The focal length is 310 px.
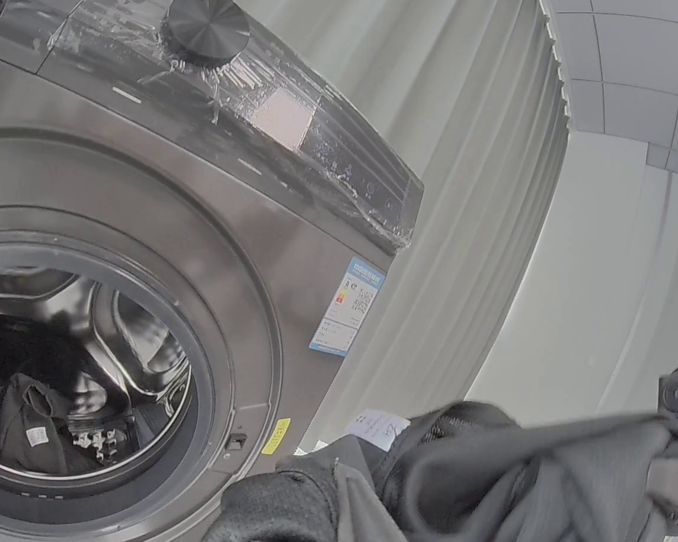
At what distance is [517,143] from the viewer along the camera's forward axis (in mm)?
1497

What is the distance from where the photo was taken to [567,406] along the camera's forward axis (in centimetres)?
184.6

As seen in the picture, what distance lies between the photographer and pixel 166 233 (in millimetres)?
209

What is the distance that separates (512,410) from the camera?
2036 mm

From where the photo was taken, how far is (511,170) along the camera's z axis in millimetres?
1518

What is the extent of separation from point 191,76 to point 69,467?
0.46m

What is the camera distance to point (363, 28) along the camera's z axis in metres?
0.69

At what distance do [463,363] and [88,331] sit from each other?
199.0 cm

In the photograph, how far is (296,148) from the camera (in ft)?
0.79

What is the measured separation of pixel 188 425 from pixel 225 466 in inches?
2.91

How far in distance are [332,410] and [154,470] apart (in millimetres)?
908

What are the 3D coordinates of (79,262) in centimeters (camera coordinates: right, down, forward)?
(-17.5, -1.0, 16.9)

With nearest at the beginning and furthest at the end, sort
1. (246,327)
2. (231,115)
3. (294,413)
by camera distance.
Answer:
(231,115) < (246,327) < (294,413)

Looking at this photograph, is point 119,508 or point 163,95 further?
point 119,508

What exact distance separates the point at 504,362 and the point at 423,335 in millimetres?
1282

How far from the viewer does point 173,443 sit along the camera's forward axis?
0.29 m

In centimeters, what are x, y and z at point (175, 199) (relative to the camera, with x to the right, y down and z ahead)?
(-11.7, -5.4, 20.4)

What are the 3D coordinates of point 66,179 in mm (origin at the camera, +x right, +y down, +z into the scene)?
(-175, -65, 155)

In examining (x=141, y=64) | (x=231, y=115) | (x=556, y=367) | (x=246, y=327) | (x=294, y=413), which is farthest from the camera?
(x=556, y=367)

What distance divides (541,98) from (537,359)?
1823 millimetres

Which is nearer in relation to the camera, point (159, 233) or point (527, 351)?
point (159, 233)

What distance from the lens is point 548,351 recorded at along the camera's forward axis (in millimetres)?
2036

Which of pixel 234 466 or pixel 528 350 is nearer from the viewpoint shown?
pixel 234 466
